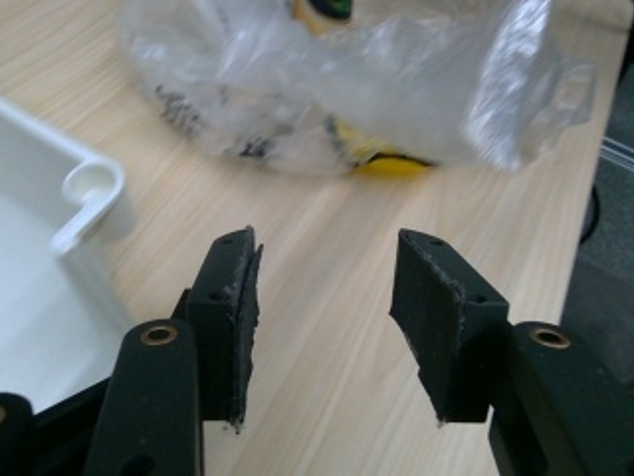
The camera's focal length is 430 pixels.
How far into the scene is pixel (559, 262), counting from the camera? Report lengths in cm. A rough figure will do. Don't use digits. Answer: twenty-five centimetres
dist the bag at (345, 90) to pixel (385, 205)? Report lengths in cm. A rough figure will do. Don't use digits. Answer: seven centimetres
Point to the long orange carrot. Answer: can't see any long orange carrot
